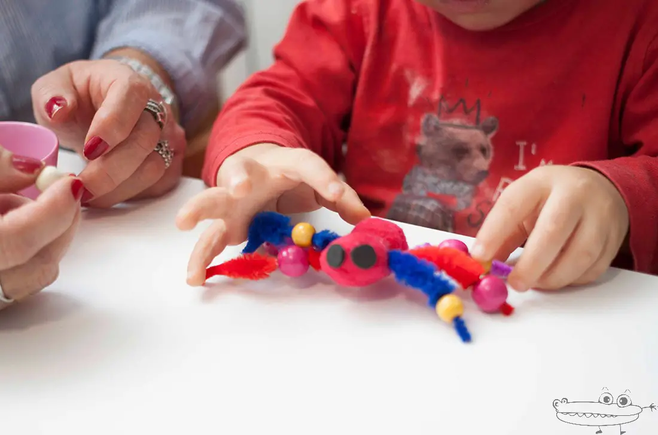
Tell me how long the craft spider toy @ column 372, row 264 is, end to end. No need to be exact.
Around 155 mm.
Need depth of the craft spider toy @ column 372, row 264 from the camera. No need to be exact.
Around 409 mm.
